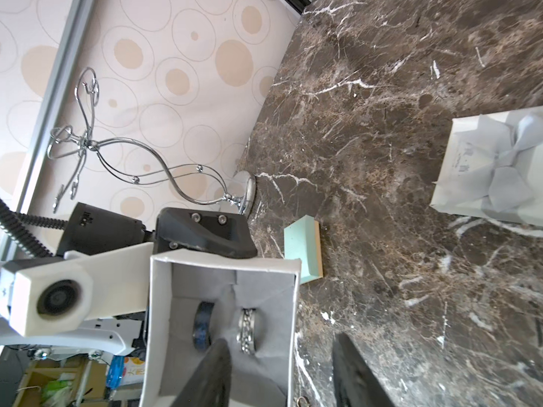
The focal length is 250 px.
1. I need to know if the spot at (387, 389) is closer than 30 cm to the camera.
Yes
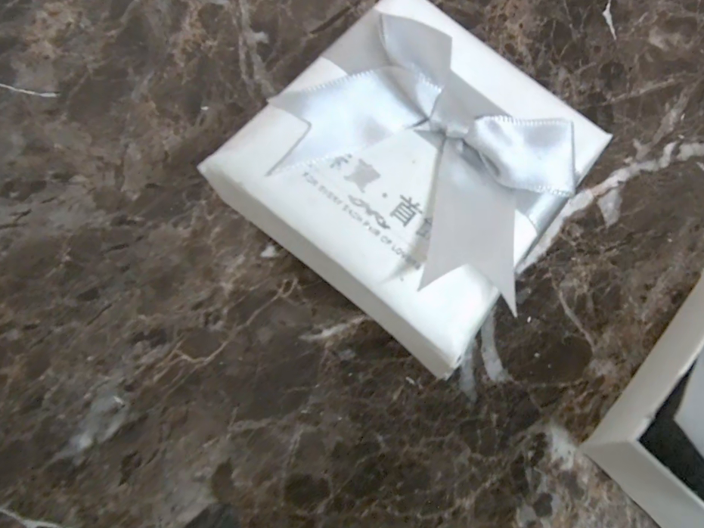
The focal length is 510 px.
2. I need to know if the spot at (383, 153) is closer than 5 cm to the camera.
No
